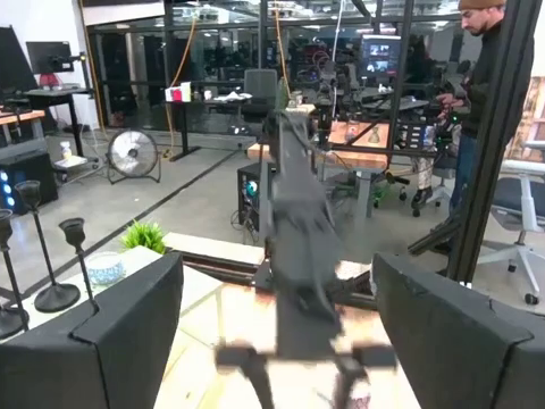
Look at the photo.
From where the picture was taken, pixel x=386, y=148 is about 199.3 cm away.
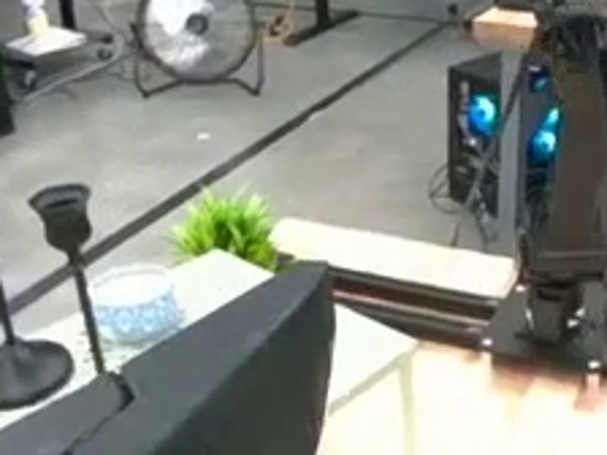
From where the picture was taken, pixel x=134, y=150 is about 311.3 cm away.
